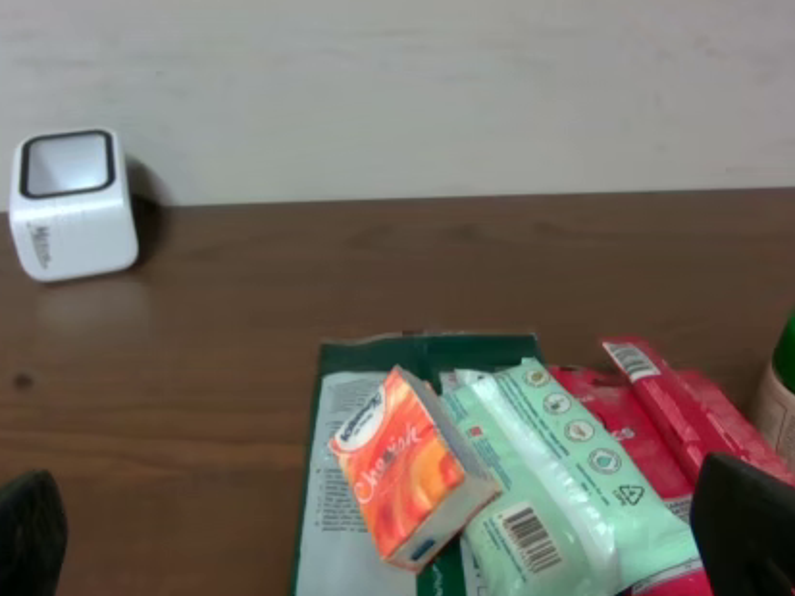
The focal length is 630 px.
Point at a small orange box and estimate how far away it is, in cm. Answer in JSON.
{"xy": [420, 479], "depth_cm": 24.7}
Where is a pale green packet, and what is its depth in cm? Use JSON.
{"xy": [578, 533], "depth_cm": 23.9}
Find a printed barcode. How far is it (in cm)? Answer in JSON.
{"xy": [522, 525], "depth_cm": 24.5}
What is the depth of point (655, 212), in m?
0.570
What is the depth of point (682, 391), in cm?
29.8
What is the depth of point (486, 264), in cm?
49.7
